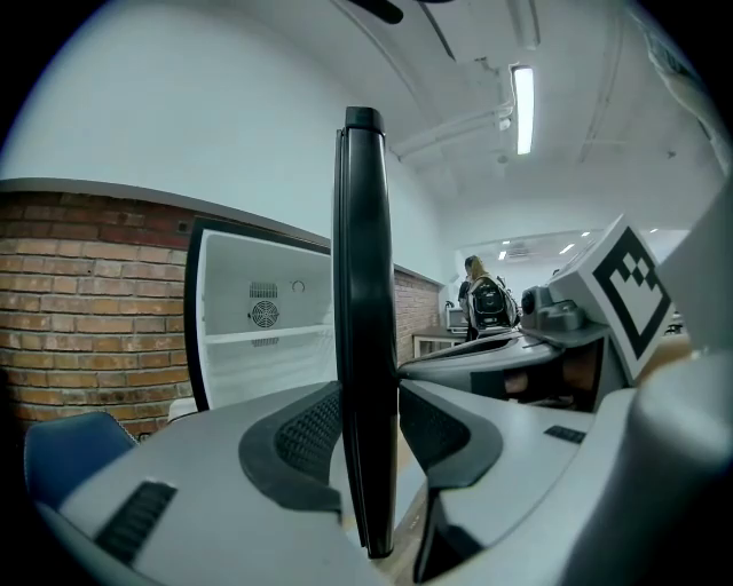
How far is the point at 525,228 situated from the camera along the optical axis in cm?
208.7

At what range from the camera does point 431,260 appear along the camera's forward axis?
2.285m

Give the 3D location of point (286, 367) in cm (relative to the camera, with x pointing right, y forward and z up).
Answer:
(-27.7, 53.0, -24.9)

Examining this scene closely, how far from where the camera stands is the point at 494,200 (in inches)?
91.22

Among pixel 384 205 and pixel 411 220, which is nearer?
pixel 384 205

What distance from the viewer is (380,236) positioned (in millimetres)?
105

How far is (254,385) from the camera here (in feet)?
1.439

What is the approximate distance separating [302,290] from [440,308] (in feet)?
8.992

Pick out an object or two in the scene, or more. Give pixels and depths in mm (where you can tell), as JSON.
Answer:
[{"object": "backpack", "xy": [487, 301], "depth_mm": 1185}, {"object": "ceiling light", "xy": [526, 109]}]

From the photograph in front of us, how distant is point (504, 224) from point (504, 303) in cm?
206.7

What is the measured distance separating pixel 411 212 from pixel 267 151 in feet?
5.313

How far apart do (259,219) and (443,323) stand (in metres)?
2.969

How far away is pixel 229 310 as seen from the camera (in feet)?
1.328

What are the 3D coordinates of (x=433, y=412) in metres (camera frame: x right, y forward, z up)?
(0.031, 0.072, -0.058)

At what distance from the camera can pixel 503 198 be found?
2215mm

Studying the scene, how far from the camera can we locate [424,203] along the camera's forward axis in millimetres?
2271

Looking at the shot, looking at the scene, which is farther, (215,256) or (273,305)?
(273,305)

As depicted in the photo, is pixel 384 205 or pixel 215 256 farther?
pixel 215 256
